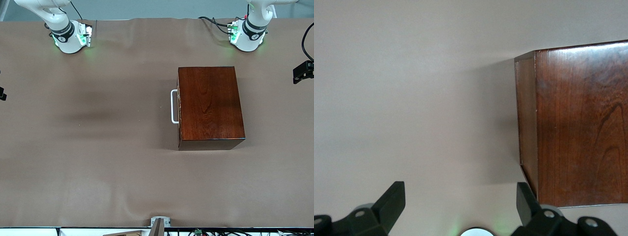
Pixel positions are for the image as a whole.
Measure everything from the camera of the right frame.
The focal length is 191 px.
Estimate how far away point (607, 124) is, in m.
0.377
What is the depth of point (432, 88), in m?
0.589
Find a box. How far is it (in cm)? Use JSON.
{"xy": [579, 123], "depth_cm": 37.9}
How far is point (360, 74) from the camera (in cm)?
58.7
